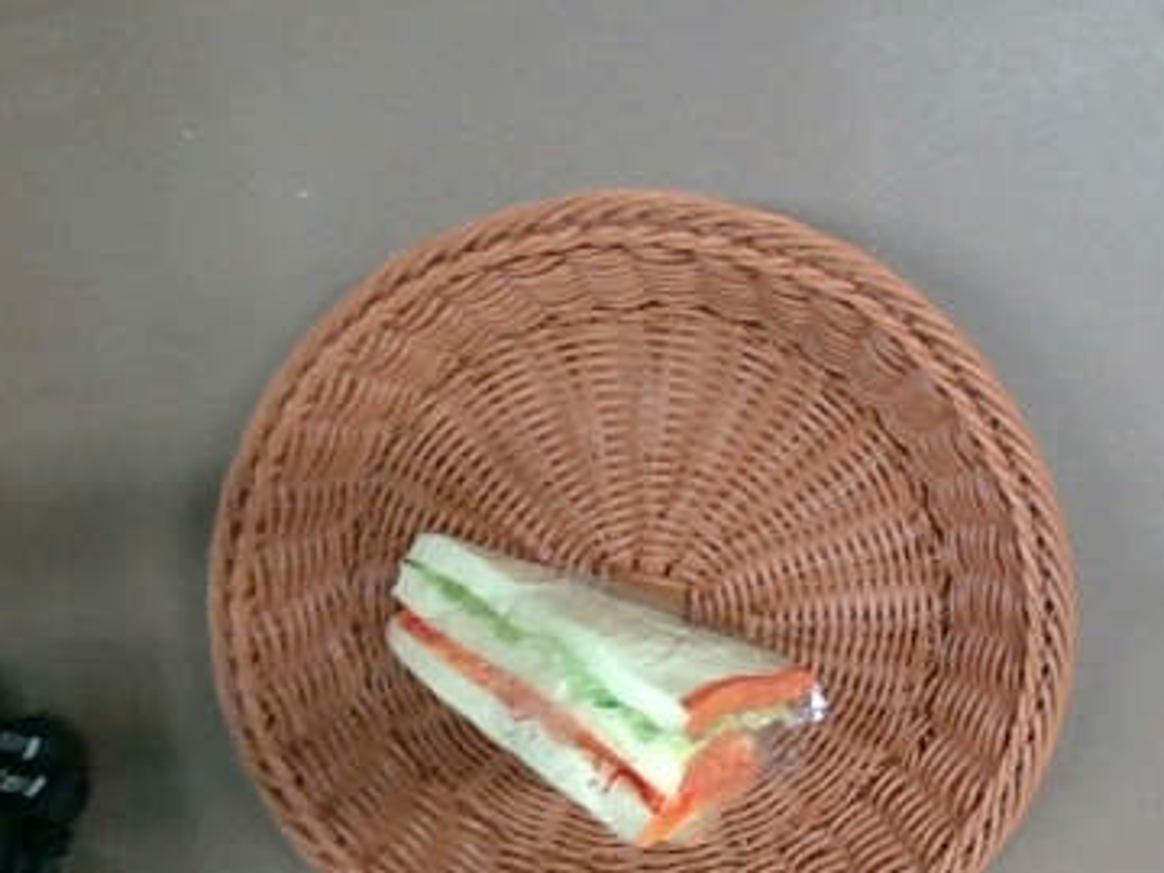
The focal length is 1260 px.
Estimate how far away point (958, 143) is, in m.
0.437
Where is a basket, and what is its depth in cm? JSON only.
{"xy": [667, 396], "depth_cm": 45.2}
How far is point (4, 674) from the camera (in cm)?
49.5
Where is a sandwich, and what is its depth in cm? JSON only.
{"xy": [645, 712], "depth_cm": 36.9}
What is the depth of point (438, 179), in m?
0.444
